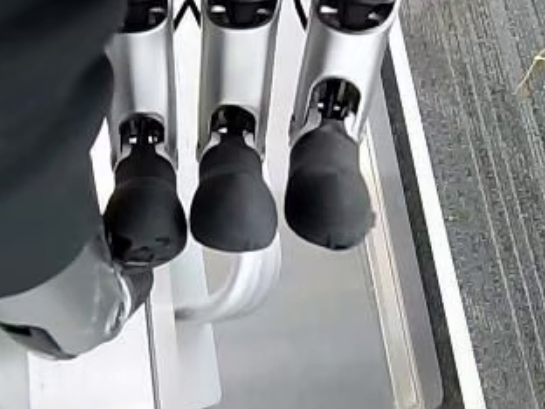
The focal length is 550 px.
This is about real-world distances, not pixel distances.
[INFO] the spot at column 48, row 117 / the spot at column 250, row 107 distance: 8.1 cm
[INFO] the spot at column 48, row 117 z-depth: 6.3 cm
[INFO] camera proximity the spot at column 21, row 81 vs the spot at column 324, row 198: the spot at column 21, row 81
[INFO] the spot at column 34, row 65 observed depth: 5.7 cm
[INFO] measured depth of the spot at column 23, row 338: 10.0 cm
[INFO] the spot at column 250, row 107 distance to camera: 14.0 cm
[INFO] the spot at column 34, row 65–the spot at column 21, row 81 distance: 0.2 cm
